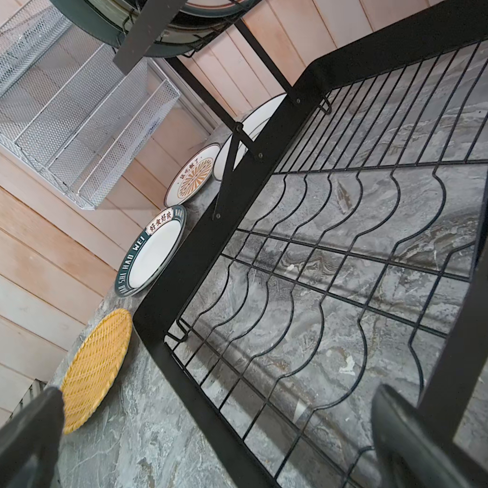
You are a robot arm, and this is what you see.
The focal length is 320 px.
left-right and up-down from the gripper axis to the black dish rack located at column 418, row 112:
219 mm to the right and 36 mm up
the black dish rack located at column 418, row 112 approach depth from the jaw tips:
284 mm
